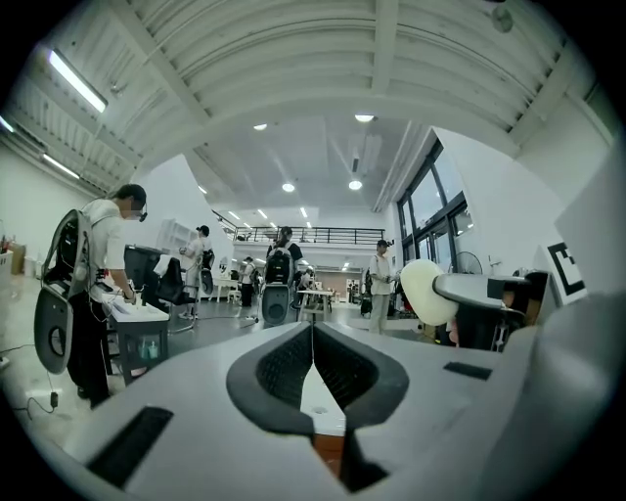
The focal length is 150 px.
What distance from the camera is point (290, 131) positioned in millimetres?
4137

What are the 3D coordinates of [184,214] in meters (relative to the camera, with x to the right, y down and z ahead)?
(-3.107, -0.864, 2.908)

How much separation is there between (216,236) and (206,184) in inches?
165.60

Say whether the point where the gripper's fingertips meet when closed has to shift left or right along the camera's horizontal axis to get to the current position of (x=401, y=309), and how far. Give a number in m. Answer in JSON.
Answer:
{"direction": "right", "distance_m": 2.915}

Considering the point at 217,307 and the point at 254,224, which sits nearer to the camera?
the point at 217,307

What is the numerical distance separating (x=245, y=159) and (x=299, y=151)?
2237mm

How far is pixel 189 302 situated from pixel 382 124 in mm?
6119

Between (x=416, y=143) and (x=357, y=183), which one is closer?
(x=416, y=143)

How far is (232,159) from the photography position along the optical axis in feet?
16.889

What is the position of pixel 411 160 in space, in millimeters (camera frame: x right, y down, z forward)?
(2990, -2684, 3556)

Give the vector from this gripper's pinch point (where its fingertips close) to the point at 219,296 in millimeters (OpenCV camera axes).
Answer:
(-2892, 1419, 3981)

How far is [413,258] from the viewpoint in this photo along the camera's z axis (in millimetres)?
4604

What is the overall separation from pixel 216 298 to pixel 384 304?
15.819 ft

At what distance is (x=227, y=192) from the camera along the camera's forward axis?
703.0 centimetres

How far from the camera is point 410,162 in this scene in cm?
362.0

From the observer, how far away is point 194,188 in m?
3.150

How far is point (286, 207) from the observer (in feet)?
26.426

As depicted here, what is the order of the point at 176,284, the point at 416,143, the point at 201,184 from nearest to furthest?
the point at 176,284 < the point at 416,143 < the point at 201,184

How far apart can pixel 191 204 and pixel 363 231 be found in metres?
6.583

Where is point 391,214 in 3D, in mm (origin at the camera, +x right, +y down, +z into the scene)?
(3377, -1494, 5717)

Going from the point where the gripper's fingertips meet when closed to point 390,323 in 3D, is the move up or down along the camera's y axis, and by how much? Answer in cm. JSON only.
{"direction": "down", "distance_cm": 180.8}

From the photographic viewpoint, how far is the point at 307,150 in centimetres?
483.2

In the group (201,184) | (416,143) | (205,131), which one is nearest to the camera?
(416,143)

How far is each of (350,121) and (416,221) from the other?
3833 mm

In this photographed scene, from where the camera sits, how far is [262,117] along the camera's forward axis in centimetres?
359.3

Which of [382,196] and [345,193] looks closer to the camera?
[382,196]

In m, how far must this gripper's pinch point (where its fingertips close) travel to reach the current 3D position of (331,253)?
6.650
